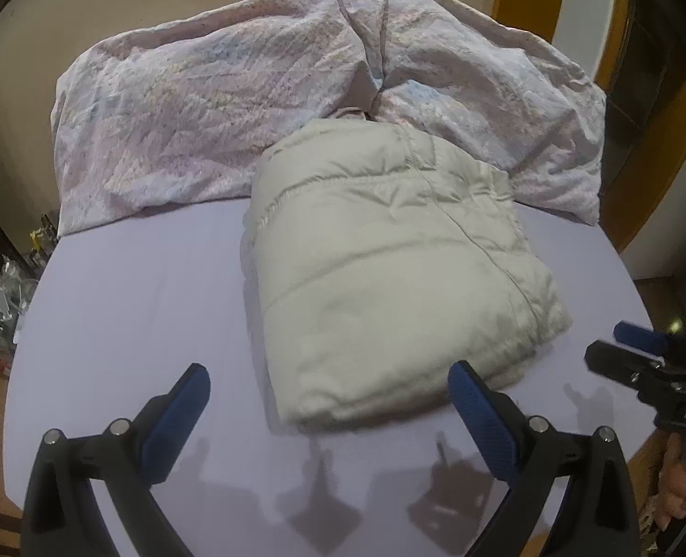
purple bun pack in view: N.
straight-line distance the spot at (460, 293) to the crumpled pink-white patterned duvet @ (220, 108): 37 cm.
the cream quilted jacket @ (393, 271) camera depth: 19 cm.
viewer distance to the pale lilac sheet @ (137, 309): 27 cm.
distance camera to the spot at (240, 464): 19 cm.
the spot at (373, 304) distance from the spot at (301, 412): 9 cm.
